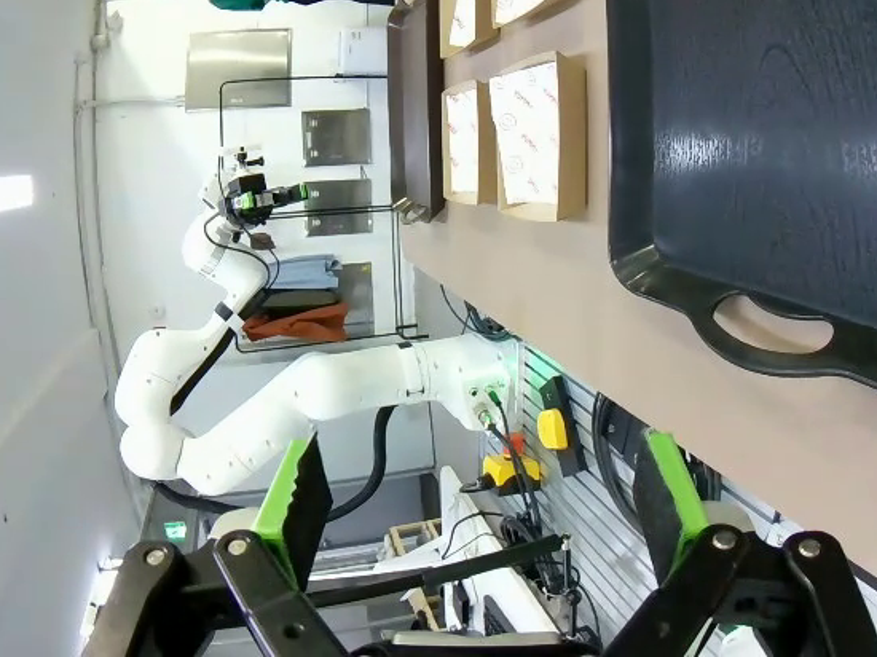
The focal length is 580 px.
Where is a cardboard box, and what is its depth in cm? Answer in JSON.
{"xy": [477, 129], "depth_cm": 66.1}
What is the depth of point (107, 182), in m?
3.723
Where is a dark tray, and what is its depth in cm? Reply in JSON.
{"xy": [793, 137], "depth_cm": 26.3}
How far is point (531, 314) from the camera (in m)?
0.607
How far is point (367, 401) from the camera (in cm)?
98.7
